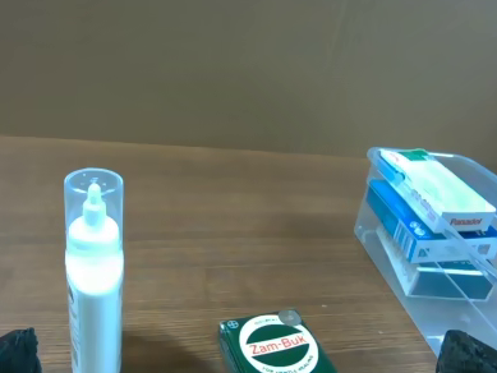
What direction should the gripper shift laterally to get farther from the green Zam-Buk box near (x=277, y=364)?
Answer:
left
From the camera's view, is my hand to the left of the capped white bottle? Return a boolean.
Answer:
false
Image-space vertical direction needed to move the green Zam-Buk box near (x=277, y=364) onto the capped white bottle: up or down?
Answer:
up
